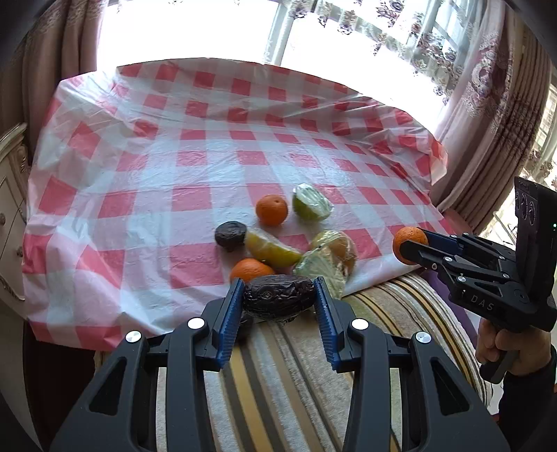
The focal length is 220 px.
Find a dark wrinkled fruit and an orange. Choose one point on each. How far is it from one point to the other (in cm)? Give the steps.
Dark wrinkled fruit: at (273, 297), depth ≈ 10.3 cm
Orange: at (271, 209), depth ≈ 25.9 cm
Offset in the image plane ≈ 5.9 cm
Depth offset = 25.9 - 10.3 = 15.6 cm
Distance = √(offset in the image plane² + depth offset²) = √(5.9² + 15.6²) = 16.7 cm
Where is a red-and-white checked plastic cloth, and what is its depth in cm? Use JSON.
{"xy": [151, 154], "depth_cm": 32.9}
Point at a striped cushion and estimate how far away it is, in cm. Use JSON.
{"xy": [277, 397], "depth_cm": 12.3}
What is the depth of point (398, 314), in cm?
20.2
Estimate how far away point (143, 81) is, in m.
0.371
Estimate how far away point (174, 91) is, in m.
0.424
